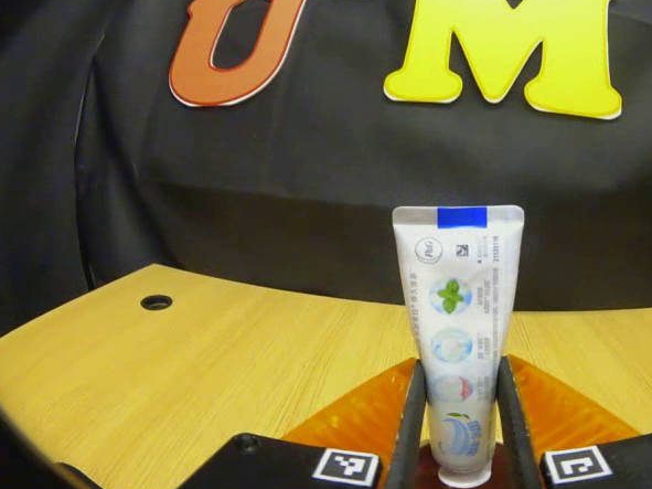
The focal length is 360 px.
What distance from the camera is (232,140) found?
2.263 ft

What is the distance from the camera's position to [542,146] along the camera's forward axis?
496 millimetres

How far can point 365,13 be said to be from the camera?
562 millimetres

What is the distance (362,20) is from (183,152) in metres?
0.48

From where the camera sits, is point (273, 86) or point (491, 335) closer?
point (491, 335)

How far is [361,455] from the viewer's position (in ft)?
0.24

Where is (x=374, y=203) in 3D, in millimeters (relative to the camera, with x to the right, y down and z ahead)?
(88, -84, 638)

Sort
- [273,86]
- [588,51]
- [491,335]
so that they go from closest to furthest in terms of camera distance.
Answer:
[491,335] < [588,51] < [273,86]

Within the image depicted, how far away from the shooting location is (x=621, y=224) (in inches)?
19.01

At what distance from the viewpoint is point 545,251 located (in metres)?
0.54

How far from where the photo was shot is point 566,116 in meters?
0.47

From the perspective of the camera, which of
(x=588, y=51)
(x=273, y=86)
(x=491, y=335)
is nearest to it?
(x=491, y=335)

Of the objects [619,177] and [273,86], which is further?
[273,86]

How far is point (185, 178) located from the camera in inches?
29.30

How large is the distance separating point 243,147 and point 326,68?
23.5 centimetres

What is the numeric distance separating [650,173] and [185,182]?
963 mm

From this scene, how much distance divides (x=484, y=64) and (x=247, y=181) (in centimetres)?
51.9

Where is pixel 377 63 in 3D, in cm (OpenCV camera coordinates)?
(6.9, -37.5, 57.3)

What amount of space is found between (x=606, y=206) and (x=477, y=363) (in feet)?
1.97

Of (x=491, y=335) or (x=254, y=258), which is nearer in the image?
(x=491, y=335)

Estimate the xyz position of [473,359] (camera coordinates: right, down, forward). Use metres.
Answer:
(0.046, 0.045, 0.105)

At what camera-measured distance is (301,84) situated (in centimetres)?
62.5

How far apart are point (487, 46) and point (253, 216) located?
0.58 m
